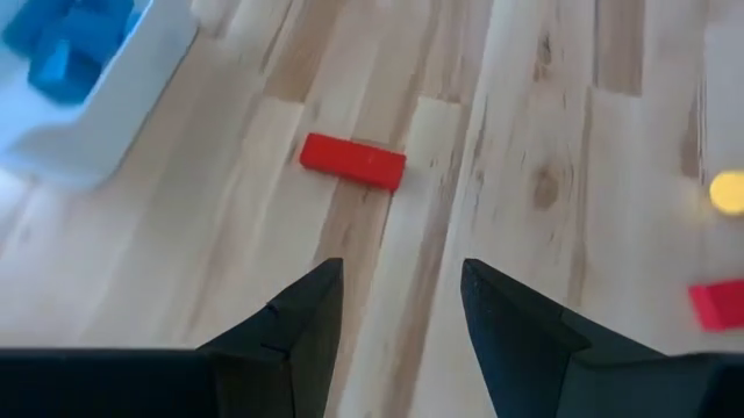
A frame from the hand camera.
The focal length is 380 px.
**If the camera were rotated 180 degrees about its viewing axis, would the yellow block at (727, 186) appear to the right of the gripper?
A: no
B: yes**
A

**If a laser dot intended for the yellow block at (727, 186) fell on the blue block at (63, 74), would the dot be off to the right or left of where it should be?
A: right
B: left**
B

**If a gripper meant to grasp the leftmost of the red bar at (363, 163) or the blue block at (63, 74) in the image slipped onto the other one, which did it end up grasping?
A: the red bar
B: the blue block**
A

